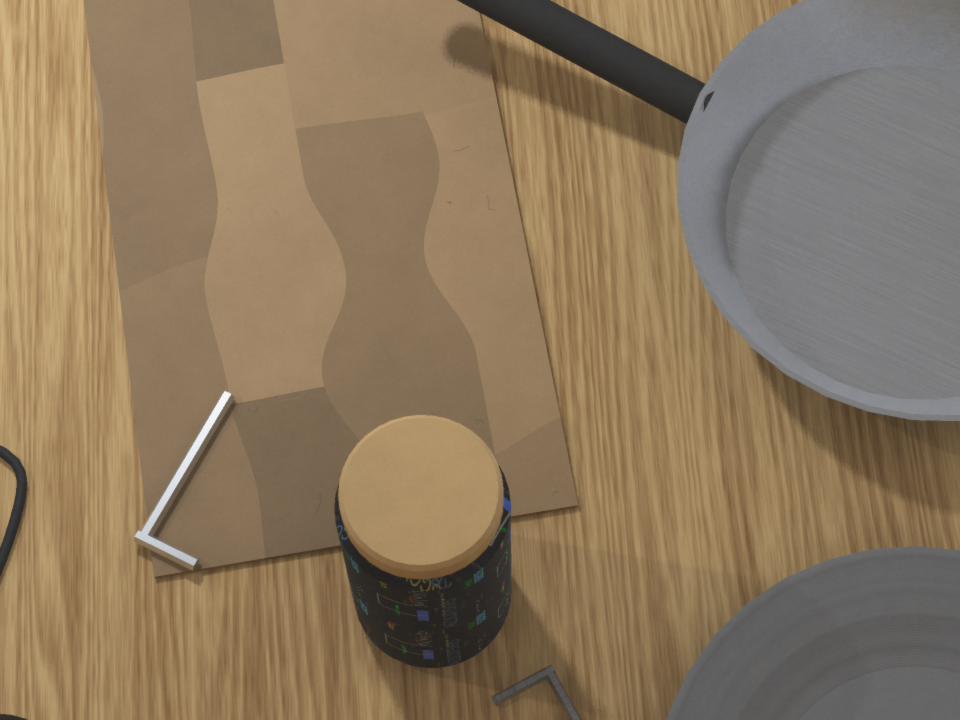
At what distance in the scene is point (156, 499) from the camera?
1.094 meters

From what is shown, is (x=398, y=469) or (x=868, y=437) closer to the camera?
(x=398, y=469)

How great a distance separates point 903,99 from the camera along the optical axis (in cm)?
117.0

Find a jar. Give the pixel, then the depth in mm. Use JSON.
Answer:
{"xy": [426, 540], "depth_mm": 928}

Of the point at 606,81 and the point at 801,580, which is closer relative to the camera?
the point at 801,580

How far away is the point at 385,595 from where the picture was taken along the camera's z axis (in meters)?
0.960

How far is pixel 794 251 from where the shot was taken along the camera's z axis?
113.8cm

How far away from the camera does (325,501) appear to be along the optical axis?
1.092 metres

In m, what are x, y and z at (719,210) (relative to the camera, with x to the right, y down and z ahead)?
(0.120, -0.075, 1.141)

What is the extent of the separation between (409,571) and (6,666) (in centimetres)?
24.5

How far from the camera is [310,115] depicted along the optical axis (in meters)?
1.173

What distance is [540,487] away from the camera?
1.094 meters

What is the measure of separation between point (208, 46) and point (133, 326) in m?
0.162

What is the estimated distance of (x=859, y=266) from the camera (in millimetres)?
1135

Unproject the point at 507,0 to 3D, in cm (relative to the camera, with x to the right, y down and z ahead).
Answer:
(1.4, -17.8, 112.8)

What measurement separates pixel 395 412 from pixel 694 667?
0.634 ft

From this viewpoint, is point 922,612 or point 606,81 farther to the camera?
point 606,81

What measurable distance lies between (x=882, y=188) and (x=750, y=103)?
0.079 m
